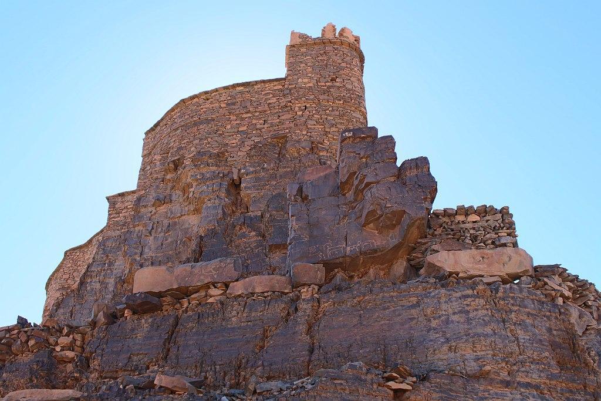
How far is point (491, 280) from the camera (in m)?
9.164
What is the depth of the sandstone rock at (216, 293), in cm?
1040.6
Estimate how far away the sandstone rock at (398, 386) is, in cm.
758.2
